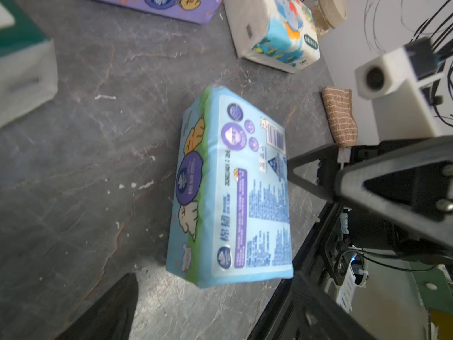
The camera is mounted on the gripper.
**Question:** If a grayscale depth render shows close things white and distant things black, which would be whiter, the purple pack located at (196, 11) or the blue pack located at (230, 240)?
**Answer:** The blue pack

**Question:** With one ping from a sonar on the camera, would it pick up the echo off the blue pack located at (230, 240) before the one off the purple pack located at (196, 11)?
**Answer:** Yes

